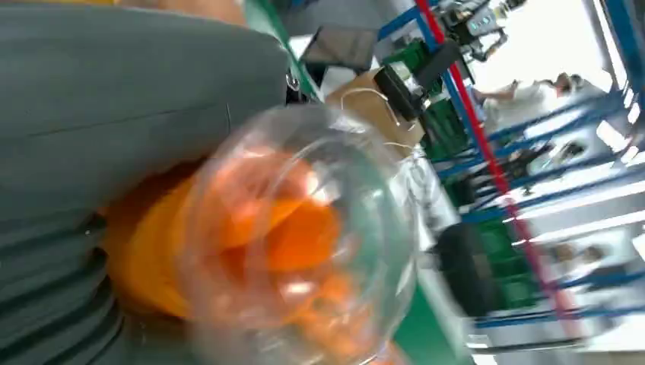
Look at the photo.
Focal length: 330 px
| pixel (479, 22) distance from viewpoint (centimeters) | 301.6 |
